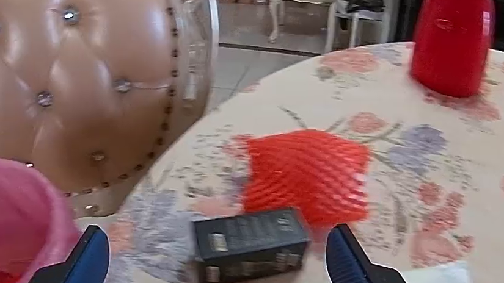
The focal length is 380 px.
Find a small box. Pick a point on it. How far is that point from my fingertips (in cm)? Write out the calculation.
Where the fingertips would meet: at (220, 242), depth ≈ 12.9 cm
Small box: at (237, 248), depth ≈ 26.0 cm
Ahead = object depth - fingertip depth = 26.0 - 12.9 = 13.1 cm
Right of the fingertips ≈ 1.3 cm
Down from the fingertips ≈ 4.2 cm
Distance = sqrt(ahead^2 + right^2 + down^2) = sqrt(13.1^2 + 1.3^2 + 4.2^2) = 13.8 cm
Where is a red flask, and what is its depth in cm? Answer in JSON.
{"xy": [454, 31], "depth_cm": 47.7}
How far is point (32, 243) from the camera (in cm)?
39.4
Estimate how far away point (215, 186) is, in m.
0.37
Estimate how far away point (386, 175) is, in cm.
37.8
